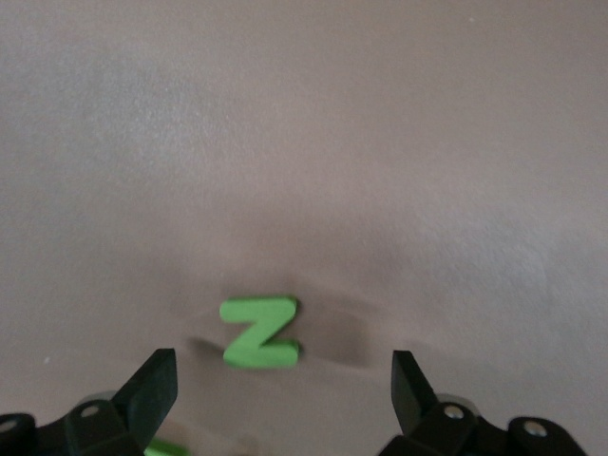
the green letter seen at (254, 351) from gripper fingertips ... 1.8 cm
